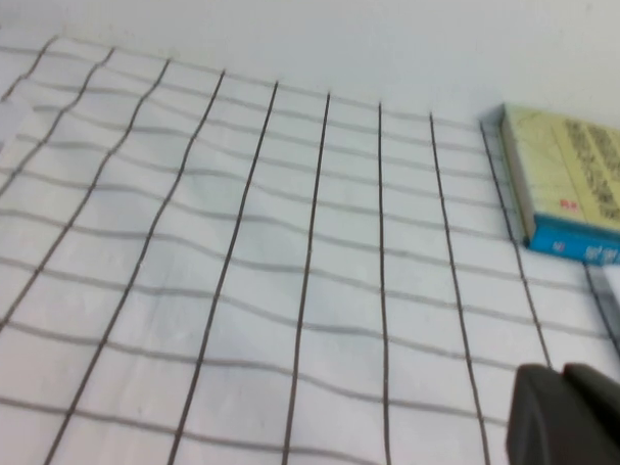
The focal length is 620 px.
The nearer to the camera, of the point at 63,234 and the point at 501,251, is the point at 63,234.
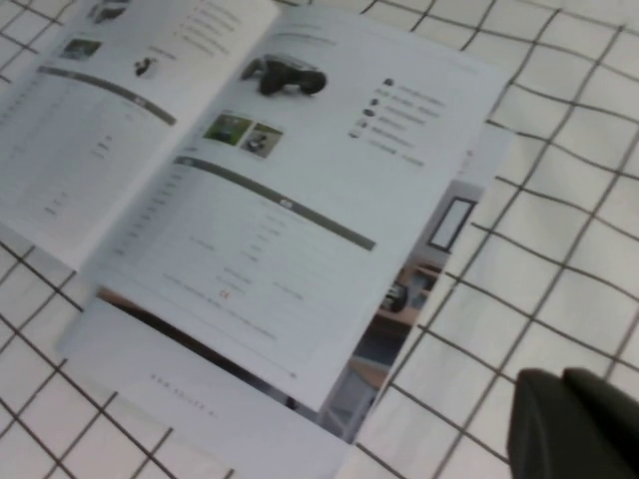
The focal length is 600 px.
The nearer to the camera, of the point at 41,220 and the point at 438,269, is the point at 438,269.
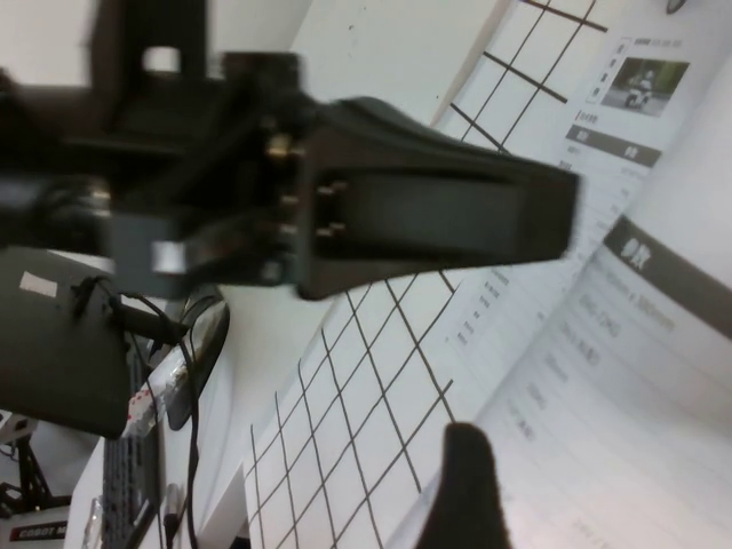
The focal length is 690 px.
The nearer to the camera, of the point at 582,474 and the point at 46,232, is the point at 46,232.
